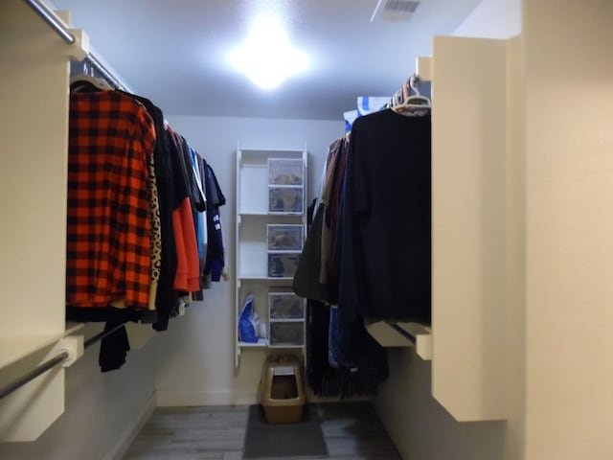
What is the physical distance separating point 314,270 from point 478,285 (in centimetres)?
80

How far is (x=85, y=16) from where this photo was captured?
1536mm

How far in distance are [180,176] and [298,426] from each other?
6.53 ft

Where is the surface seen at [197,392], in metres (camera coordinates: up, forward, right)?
(-1.28, 2.85, -0.86)

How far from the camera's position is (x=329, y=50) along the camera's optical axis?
181 cm

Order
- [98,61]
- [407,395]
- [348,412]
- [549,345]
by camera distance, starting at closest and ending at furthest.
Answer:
[549,345], [98,61], [407,395], [348,412]

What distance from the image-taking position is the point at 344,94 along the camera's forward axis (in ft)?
7.83

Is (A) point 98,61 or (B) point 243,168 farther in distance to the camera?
(B) point 243,168

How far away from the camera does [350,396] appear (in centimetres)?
289

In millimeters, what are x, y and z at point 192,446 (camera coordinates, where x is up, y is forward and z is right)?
(-1383, 2312, -733)

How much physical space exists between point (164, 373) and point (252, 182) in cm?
166

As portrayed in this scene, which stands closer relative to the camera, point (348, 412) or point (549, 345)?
point (549, 345)

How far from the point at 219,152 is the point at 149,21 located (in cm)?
133

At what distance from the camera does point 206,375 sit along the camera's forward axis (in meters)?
2.87

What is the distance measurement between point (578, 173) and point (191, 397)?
2878 millimetres

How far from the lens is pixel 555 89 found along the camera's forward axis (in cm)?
110

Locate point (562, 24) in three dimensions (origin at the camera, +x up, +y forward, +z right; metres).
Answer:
(0.63, 1.11, 0.79)

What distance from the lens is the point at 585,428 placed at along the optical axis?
1114mm

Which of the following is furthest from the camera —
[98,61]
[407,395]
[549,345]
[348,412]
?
[348,412]

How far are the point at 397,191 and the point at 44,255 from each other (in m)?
1.17

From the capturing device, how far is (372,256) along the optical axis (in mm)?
1304

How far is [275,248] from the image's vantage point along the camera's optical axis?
2.71 m

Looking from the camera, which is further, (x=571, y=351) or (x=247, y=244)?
(x=247, y=244)
